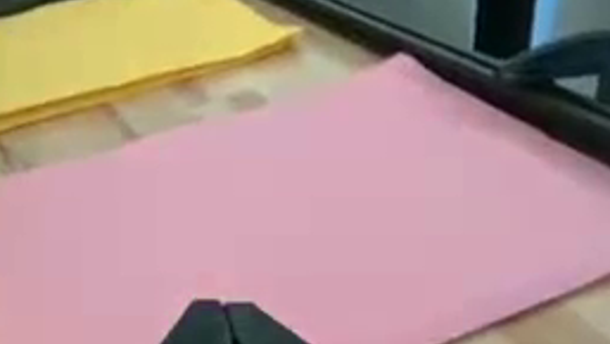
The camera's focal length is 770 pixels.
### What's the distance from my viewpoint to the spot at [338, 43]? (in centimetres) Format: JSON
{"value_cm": 56.7}

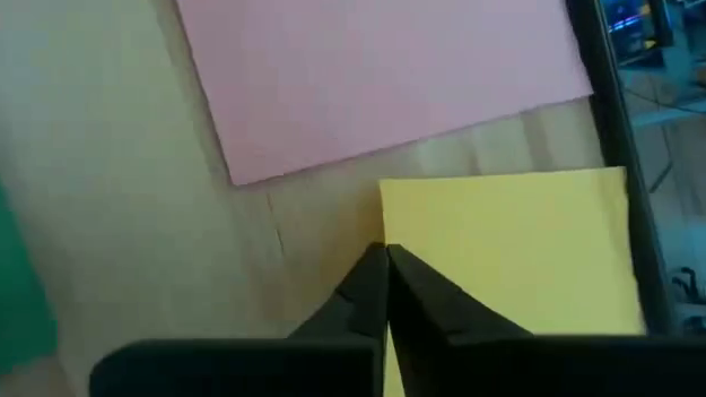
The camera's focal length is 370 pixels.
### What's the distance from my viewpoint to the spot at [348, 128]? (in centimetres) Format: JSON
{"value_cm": 13.2}

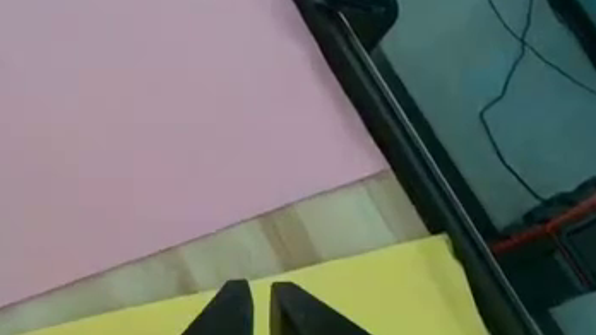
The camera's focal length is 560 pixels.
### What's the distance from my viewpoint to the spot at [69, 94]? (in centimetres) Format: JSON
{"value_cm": 32.9}

